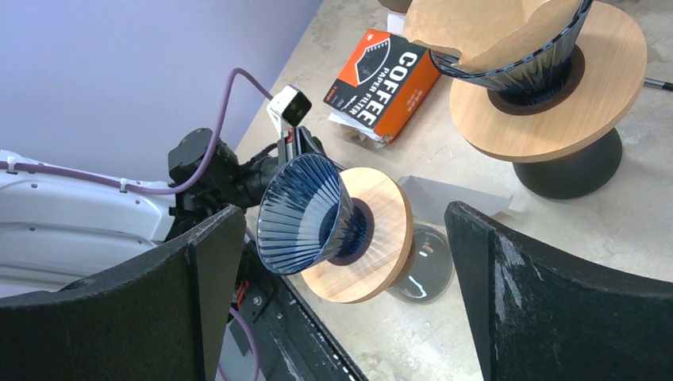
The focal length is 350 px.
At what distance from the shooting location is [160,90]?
66.2 cm

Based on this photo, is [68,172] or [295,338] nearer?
[68,172]

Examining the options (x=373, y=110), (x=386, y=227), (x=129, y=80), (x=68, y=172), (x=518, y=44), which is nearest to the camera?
(x=518, y=44)

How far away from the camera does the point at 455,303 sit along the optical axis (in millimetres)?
362

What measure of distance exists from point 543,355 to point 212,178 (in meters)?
0.39

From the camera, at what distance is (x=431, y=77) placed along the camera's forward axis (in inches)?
17.92

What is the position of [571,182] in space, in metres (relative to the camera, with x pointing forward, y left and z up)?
(0.300, -0.200, 0.011)

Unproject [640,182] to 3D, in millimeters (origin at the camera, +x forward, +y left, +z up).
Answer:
(296, -258, 11)

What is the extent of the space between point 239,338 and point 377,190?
400 millimetres

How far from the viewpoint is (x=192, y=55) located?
2.188 ft

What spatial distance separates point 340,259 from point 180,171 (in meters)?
0.23

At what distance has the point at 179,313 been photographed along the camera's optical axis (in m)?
0.09

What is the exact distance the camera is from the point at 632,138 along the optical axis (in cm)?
30.9

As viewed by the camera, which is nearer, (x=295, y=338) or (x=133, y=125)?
(x=295, y=338)

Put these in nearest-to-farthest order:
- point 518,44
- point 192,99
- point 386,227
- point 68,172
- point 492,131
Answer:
point 518,44 → point 492,131 → point 386,227 → point 68,172 → point 192,99

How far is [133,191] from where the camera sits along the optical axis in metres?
0.40

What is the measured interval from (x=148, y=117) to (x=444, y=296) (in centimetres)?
63.3

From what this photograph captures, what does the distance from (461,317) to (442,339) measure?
0.03 m

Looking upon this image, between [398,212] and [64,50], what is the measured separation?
2.060ft

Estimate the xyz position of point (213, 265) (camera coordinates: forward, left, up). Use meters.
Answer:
(0.112, 0.042, -0.023)

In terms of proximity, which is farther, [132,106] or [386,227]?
[132,106]

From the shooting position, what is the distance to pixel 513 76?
19.4 cm

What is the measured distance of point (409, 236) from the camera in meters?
0.27
